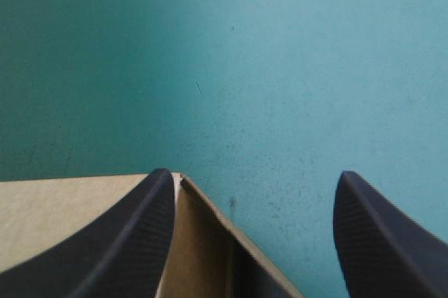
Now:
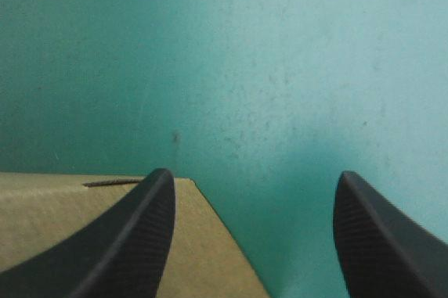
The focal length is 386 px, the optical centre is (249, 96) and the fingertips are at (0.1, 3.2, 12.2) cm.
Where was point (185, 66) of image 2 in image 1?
[239, 151]
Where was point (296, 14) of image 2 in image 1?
[317, 118]
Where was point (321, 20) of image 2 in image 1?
[335, 122]
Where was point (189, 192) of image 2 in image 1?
[246, 238]
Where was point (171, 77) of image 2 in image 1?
[230, 159]
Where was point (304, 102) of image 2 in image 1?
[325, 177]
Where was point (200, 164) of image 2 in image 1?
[251, 222]
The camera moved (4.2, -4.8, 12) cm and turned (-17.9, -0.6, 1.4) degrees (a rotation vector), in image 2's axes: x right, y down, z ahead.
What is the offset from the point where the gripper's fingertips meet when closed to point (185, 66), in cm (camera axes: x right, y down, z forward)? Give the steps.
In image 1: (239, 151)
Lens distortion: small
Without the rotation = (239, 151) rotated by (17.9, 0.6, -1.4) degrees = (243, 30)
Parallax in x = 243 − 185 = 58 px
Pixels from centre = 243 − 249 = -6 px
Depth = (focal length × move right − pixels from centre × move ahead) ÷ parallax = (386 × 4.2 − (-6) × 12) ÷ 58 = (1621.2 − (-72)) ÷ 58 = 1693.2 ÷ 58 = 29.2 cm
Right of the camera = (x − centre x) × depth ÷ focal length = (185 − 249) × 29.2 ÷ 386 = -4.8 cm
Down from the camera = (y − centre y) × depth ÷ focal length = (66 − 96) × 29.2 ÷ 386 = -2.3 cm
Offset = (right, down, depth) − fingertips = (-4.8, -2.3, 29.2) − (0.1, 3.2, 12.2) = (-4.9, -5.5, 17.0) cm
Would the fingertips close on that exact spot? no
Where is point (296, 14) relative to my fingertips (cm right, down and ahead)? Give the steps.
In image 1: (317, 118)
Lens distortion: small
Without the rotation = (317, 118) rotated by (17.9, 0.6, -1.4) degrees = (323, -7)
Parallax in x = 323 − 296 = 27 px
Pixels from centre = 323 − 249 = 74 px
Depth = (focal length × move right − pixels from centre × move ahead) ÷ parallax = (386 × 4.2 − 74 × 12) ÷ 27 = (1621.2 − 888) ÷ 27 = 733.2 ÷ 27 = 27.2 cm
Right of the camera = (x − centre x) × depth ÷ focal length = (296 − 249) × 27.2 ÷ 386 = 3.3 cm
Down from the camera = (y − centre y) × depth ÷ focal length = (14 − 96) × 27.2 ÷ 386 = -5.8 cm
Offset = (right, down, depth) − fingertips = (3.3, -5.8, 27.2) − (0.1, 3.2, 12.2) = (3.2, -9.0, 15.0) cm
Would the fingertips close on that exact spot? no
